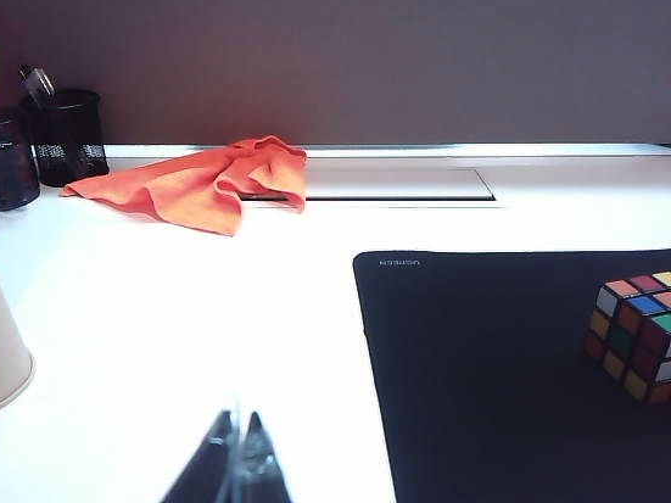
**Question:** How far apart are the jaw tips and the cube @ (x=628, y=331)? Round it.
**Answer:** approx. 35 cm

